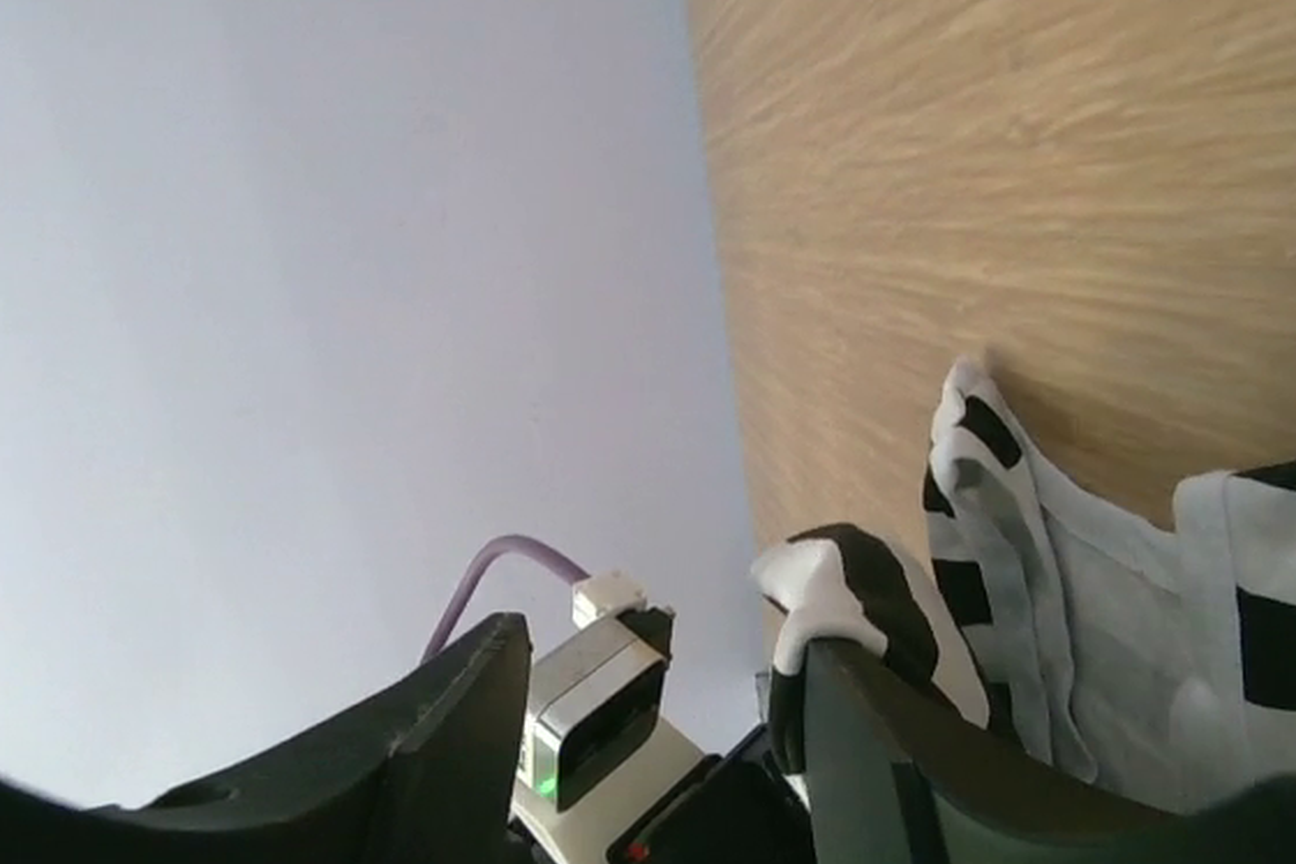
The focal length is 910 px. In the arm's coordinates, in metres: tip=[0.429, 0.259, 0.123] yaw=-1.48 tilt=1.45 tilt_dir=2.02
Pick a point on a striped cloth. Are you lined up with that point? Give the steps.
Striped cloth: pixel (1220, 652)
Where the gripper would land if lowered vertically: (1227, 556)
Error right in the picture ≈ 0.015 m
Error up in the picture ≈ -0.012 m
Picture right, in the arm's axes = (cos(yaw), sin(yaw)) = (cos(-1.48), sin(-1.48)) = (0.091, -0.996)
Picture up, in the arm's axes = (-sin(yaw), cos(yaw)) = (0.996, 0.091)
Move = error right × picture right + error up × picture up = 0.015 × (0.091, -0.996) + (-0.012) × (0.996, 0.091) = (-0.011, -0.016) m
New position = tip + move = (0.429, 0.259) + (-0.011, -0.016) = (0.418, 0.243) m
Length of the move = √((-0.011)² + (-0.016)²) = 0.019 m
Lined up (within 0.02 m)? 0.019 < 0.02, so yes
